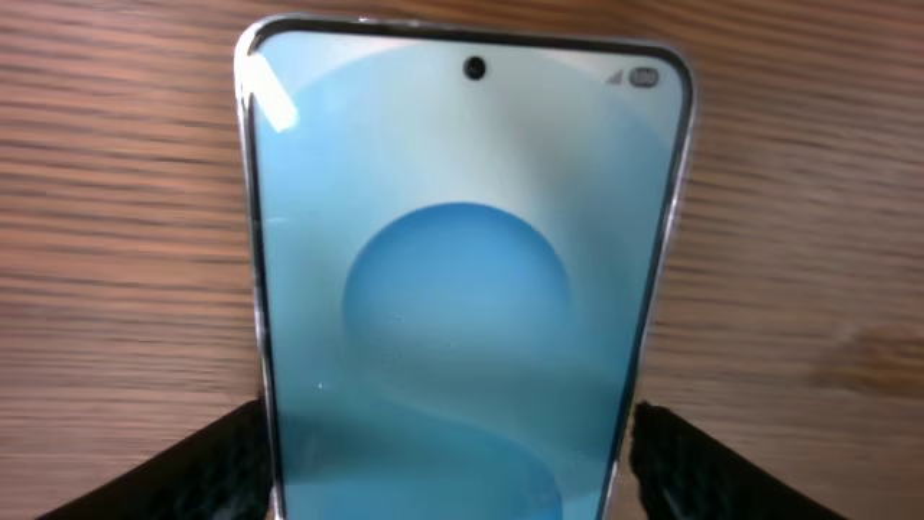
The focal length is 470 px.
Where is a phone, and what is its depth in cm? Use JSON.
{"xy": [464, 152], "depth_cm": 7.9}
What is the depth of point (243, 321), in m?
0.09
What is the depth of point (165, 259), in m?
0.09
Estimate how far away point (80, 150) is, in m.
0.08
